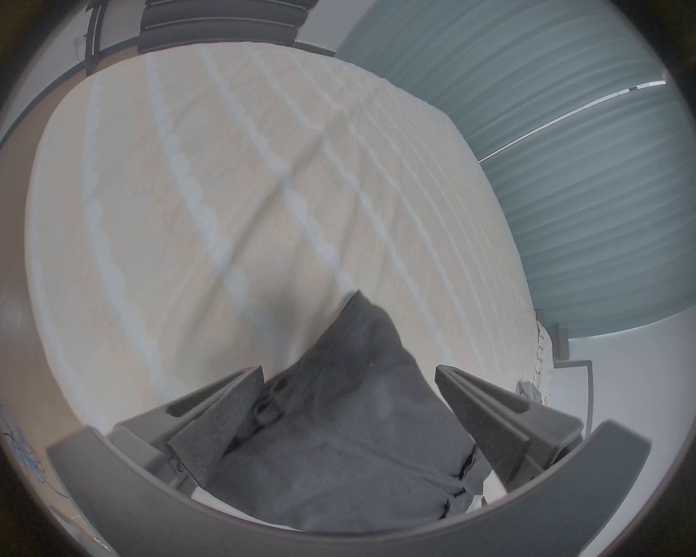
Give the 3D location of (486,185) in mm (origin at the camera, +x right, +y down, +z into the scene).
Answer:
(685, -454, 736)

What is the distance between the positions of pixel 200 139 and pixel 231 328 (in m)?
0.162

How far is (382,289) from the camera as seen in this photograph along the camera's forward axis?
193 mm

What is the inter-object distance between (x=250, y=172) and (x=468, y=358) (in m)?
0.388

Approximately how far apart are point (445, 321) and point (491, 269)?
0.311m

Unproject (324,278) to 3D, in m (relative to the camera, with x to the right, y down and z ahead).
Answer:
(-0.019, 0.000, 0.158)

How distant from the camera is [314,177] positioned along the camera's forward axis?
173 millimetres

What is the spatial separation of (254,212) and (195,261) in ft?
0.188

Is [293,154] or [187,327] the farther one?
[293,154]

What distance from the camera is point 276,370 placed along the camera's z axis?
122 millimetres

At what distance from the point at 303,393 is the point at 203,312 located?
0.290 ft

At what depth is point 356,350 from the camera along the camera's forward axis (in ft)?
0.500

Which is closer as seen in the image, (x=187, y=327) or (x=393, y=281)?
(x=187, y=327)

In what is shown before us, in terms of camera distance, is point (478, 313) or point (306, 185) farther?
point (478, 313)

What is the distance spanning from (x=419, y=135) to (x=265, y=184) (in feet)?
1.426

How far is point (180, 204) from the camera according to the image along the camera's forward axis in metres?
0.102

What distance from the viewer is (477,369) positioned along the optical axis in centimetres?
28.7

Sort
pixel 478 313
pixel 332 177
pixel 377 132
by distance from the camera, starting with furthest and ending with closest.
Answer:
pixel 478 313, pixel 377 132, pixel 332 177

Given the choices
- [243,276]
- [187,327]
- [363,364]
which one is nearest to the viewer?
[187,327]

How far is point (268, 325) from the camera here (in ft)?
0.413

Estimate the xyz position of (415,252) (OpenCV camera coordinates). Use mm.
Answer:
(89, -33, 237)

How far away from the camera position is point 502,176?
968mm

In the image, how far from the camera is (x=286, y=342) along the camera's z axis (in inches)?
5.14
